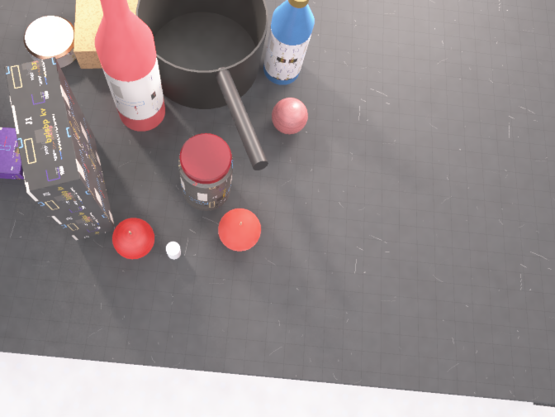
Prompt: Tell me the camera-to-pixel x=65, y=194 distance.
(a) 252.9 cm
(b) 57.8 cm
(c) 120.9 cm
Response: b

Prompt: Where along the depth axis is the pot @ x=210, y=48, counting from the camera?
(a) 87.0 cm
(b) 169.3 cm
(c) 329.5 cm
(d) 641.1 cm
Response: a

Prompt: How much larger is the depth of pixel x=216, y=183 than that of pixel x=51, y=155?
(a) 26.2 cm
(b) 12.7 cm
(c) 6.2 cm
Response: b

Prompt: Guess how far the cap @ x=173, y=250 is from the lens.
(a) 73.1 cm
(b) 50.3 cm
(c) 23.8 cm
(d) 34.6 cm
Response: a

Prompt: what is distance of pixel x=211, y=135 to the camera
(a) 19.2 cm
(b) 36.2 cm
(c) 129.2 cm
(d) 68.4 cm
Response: d

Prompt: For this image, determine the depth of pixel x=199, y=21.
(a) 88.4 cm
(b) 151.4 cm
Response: a

